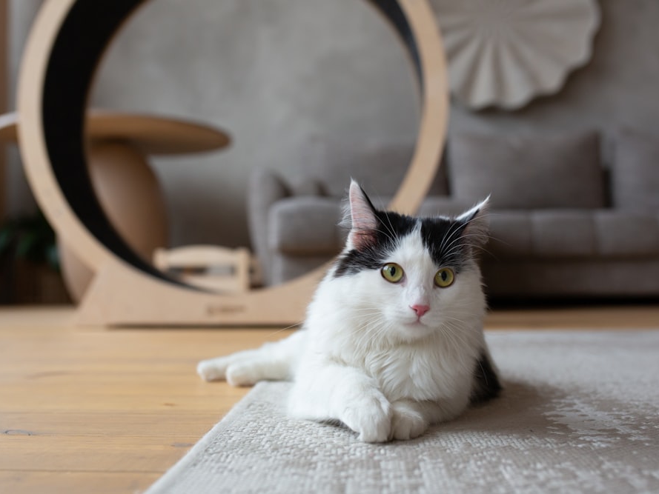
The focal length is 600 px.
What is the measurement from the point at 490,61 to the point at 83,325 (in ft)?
10.2

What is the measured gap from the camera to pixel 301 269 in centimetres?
271

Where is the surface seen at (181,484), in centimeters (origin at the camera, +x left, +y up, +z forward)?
(15, -24, 61)

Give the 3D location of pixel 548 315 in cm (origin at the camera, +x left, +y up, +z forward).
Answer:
(-97, -31, 264)

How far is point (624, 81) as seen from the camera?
13.2 feet

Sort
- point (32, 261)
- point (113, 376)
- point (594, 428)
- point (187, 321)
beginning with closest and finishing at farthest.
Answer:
point (594, 428)
point (113, 376)
point (187, 321)
point (32, 261)

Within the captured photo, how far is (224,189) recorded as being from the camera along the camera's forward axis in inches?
159

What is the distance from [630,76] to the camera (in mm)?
4022

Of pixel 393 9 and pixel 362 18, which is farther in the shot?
pixel 362 18

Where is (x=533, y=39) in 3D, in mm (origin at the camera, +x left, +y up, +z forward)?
(-1369, 1394, 4002)

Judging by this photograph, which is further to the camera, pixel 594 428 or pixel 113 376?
pixel 113 376

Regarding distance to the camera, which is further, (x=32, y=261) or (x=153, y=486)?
(x=32, y=261)

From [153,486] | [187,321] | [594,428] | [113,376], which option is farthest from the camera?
[187,321]

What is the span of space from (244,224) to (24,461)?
333cm

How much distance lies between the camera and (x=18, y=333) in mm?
2014

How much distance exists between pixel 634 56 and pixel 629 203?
1.16 meters

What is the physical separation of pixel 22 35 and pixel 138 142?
1.54m

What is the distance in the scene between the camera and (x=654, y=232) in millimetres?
2915

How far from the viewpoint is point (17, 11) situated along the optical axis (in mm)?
3903

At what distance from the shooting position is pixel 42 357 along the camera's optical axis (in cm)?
151

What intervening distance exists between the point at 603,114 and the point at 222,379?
3.69 metres

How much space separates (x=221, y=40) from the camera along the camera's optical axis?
405 centimetres

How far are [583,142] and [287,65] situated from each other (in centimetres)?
198
